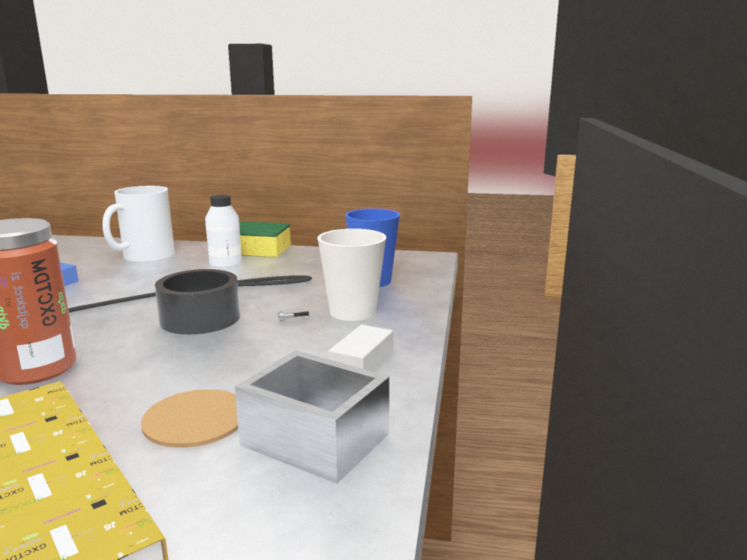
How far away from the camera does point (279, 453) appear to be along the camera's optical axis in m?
0.47

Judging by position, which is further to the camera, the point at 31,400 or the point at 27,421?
the point at 31,400

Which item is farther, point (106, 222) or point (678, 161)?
point (106, 222)

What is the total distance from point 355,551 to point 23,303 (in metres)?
0.38

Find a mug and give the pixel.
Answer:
(142, 223)

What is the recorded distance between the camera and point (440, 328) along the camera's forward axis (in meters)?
0.71

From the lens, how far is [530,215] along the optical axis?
166.44 inches

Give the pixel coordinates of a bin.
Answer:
(309, 425)

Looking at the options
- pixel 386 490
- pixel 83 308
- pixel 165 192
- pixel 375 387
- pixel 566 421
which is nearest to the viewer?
pixel 386 490

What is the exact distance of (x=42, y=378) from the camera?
582mm

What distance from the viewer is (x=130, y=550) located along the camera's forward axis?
34.7 centimetres

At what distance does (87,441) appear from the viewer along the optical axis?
1.477 feet

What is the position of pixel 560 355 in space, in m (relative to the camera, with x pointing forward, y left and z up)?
(0.987, -0.301, -0.122)

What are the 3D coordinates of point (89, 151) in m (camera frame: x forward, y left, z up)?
(1.152, 0.533, 0.242)

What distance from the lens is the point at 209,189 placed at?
1.14 metres

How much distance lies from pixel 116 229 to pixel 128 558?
95.7 cm

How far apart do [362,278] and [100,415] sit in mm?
310

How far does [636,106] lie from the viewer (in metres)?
4.72

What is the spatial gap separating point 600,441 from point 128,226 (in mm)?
733
